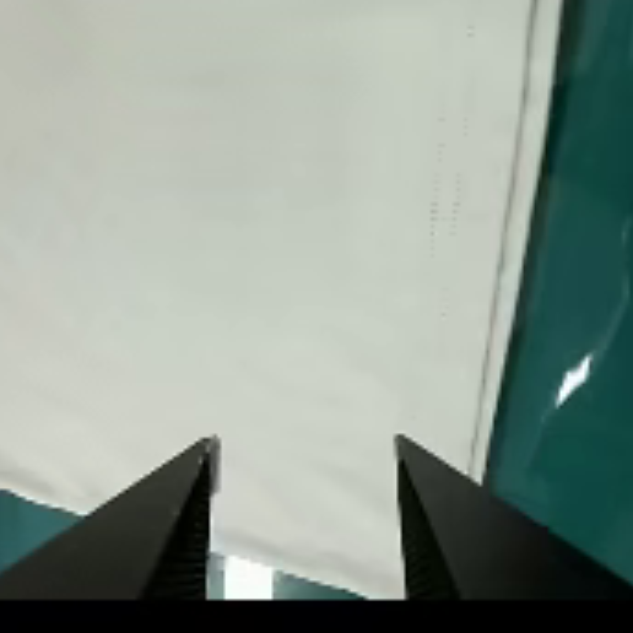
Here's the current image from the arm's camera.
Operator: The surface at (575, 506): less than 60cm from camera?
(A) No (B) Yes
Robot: (B)
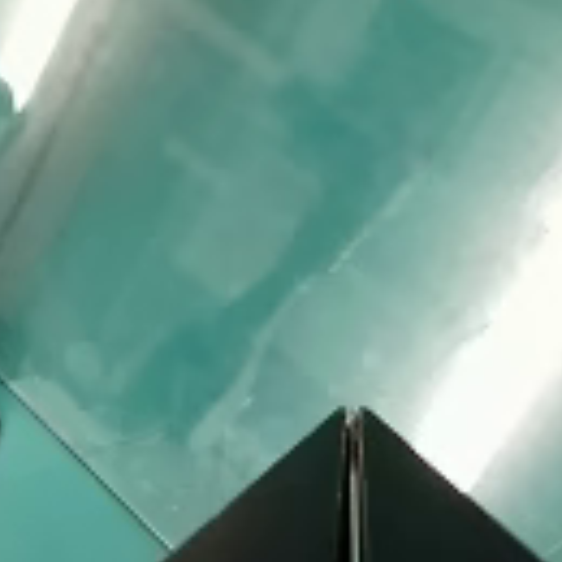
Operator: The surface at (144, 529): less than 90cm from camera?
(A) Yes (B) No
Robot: (A)
